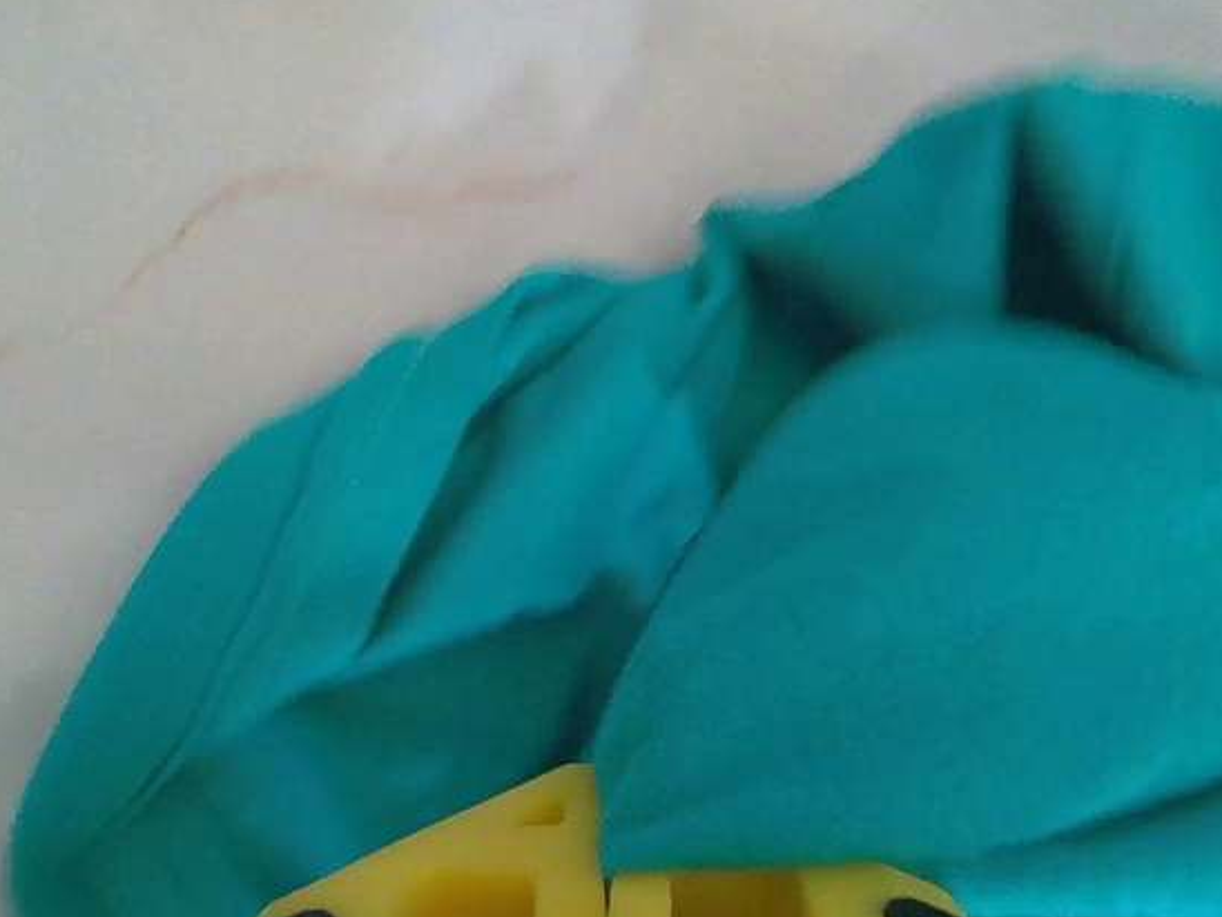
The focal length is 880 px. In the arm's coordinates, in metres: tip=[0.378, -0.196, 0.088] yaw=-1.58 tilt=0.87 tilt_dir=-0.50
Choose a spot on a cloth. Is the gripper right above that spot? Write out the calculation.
Cloth: pixel (592, 543)
Spot straight below the gripper: (459, 795)
Error right in the image ≈ 0.023 m
Error up in the image ≈ 0.042 m
Image right, in the arm's axes = (cos(yaw), sin(yaw)) = (cos(-1.58), sin(-1.58)) = (-0.009, -1.000)
Image up, in the arm's axes = (-sin(yaw), cos(yaw)) = (1.000, -0.009)
Move = error right · image right + error up · image up = 0.023 · (-0.009, -1.000) + 0.042 · (1.000, -0.009) = (0.042, -0.023) m
New position = tip + move = (0.378, -0.196) + (0.042, -0.023) = (0.420, -0.219) m
Length of the move = √(0.042² + (-0.023)²) = 0.048 m
Lined up (within 0.02 m)? 0.048 ≥ 0.02, so no
